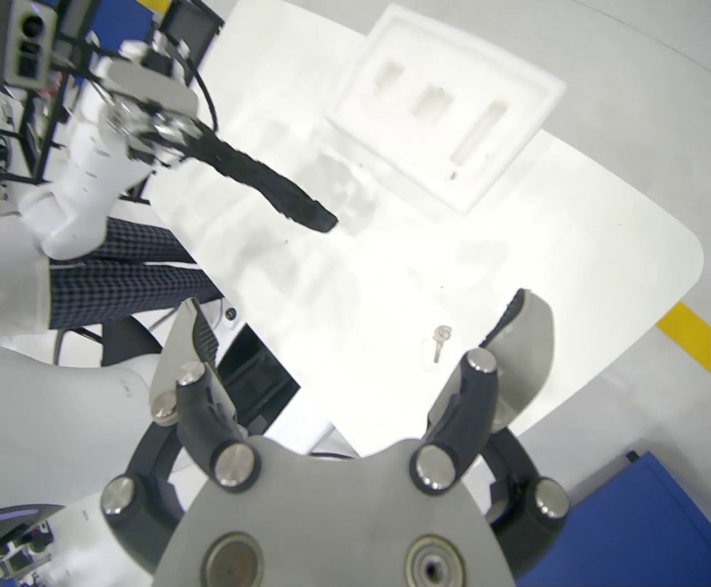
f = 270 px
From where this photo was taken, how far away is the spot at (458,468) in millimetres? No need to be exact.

62 mm

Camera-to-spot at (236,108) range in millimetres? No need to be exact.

597 mm

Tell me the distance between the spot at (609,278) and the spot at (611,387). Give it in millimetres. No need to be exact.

740 mm

